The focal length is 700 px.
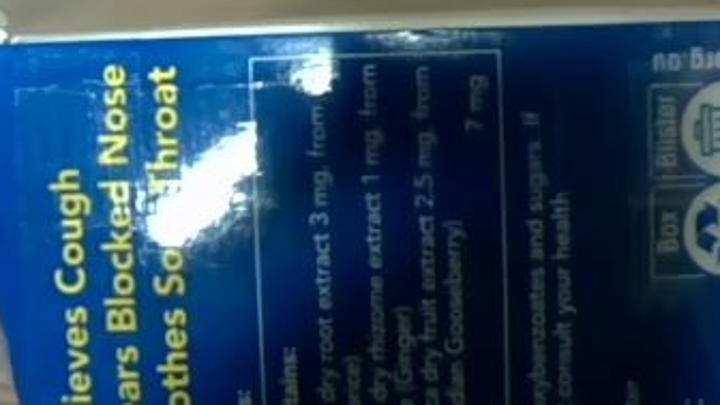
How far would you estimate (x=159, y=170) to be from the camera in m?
0.064

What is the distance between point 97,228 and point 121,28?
12.1 cm

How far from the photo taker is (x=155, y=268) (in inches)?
2.62

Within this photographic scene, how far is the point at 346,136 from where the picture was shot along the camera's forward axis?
0.063 m

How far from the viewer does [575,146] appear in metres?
0.063

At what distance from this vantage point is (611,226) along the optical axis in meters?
0.064

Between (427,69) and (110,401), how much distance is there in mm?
45

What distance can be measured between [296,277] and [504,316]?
20mm

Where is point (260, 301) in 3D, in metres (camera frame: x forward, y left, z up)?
(0.067, 0.009, -0.009)

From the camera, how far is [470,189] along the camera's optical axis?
6.4 centimetres

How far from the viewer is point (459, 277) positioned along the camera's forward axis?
65 millimetres

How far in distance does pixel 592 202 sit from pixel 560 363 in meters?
0.016

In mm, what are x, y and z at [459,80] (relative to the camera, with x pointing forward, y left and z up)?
(63, -9, 11)

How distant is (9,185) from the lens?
66 millimetres

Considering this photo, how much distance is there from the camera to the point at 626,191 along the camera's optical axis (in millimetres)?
63

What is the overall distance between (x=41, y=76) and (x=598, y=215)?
5.3 centimetres

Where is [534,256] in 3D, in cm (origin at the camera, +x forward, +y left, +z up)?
(6.5, -1.6, -0.5)
